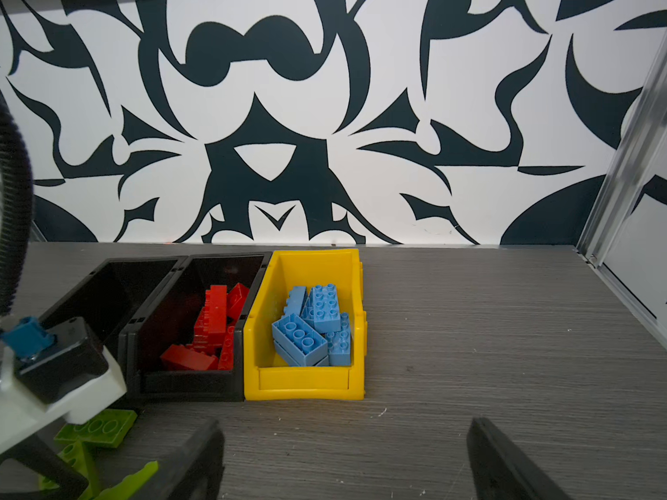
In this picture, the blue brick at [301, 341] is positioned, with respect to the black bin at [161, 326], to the right.
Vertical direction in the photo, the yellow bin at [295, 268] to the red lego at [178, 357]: down.
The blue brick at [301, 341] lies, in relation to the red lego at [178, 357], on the right side of it in the image.
